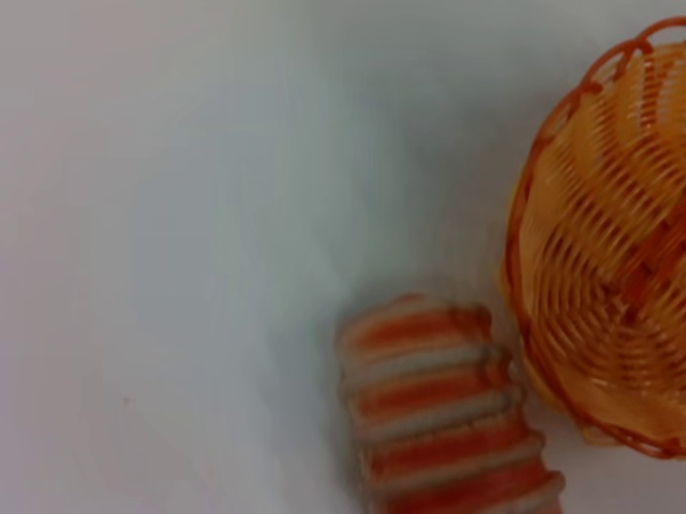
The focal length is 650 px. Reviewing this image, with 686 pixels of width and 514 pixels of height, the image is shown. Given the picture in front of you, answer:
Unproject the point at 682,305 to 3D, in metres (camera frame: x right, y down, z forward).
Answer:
(0.127, 0.017, 0.242)

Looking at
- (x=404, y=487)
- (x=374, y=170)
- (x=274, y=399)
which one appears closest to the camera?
(x=404, y=487)

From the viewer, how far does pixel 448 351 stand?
19.9 cm

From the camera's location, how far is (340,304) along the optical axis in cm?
23.6

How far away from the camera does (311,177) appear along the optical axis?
0.250 m

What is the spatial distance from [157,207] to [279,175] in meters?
0.047

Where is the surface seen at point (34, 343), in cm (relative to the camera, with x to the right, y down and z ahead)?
(-9.7, 2.7, 21.2)

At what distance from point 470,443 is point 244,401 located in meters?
0.075

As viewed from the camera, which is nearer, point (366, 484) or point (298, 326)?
point (366, 484)

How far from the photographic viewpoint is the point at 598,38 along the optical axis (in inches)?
11.75

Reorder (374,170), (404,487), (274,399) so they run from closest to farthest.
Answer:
(404,487)
(274,399)
(374,170)

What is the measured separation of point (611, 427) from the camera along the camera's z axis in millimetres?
192

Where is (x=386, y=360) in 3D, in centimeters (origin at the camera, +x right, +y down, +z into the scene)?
(1.6, 3.1, 20.1)

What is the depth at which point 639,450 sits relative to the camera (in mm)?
191

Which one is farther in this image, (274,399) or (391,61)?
(391,61)

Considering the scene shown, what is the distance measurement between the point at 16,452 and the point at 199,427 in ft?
0.179

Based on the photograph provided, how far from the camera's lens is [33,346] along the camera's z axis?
0.694 ft

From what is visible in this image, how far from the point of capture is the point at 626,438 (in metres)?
0.192

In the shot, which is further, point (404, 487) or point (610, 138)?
point (610, 138)

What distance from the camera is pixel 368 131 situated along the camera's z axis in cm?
26.1

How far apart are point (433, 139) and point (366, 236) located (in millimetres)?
53

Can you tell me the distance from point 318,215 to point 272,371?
6.1 cm

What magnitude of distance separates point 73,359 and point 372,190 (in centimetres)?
12.2
